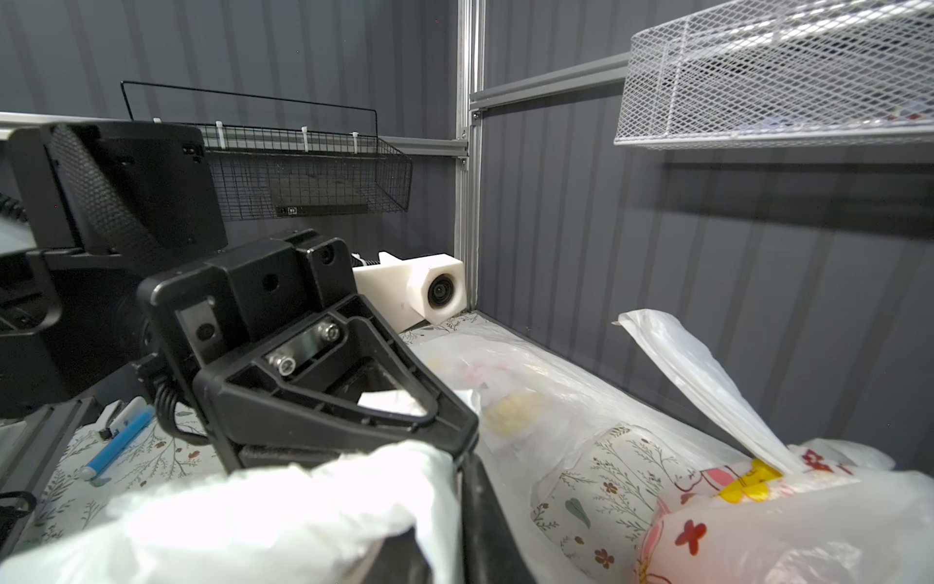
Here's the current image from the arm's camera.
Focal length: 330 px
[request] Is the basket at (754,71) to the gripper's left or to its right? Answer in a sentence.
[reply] Horizontally, the basket at (754,71) is offset from the gripper to the right.
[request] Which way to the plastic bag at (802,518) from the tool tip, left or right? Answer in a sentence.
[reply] To reach the plastic bag at (802,518), the hand has to go right.
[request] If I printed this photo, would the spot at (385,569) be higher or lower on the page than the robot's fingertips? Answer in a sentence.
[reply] The spot at (385,569) is lower in the photo.
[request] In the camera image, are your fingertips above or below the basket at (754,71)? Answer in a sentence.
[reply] The fingertips appear below the basket at (754,71) in the camera image.
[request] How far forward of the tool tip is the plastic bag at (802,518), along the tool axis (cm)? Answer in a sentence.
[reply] Looking down the gripper's axis, the fingertips are behind the plastic bag at (802,518) by 5.4 centimetres.
